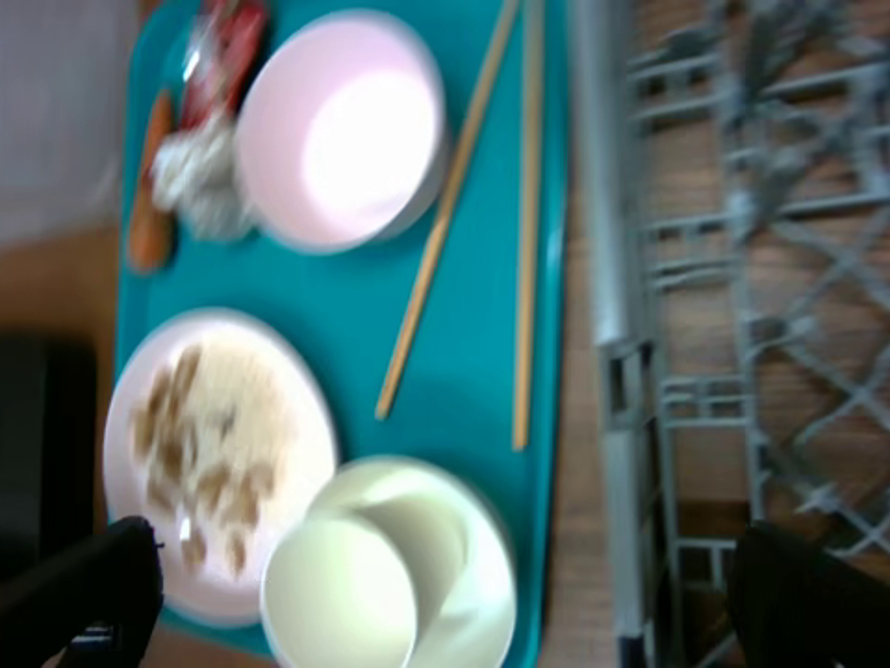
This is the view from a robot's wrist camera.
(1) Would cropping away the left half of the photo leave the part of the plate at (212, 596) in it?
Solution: No
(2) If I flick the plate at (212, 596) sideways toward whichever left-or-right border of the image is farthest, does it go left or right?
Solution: Right
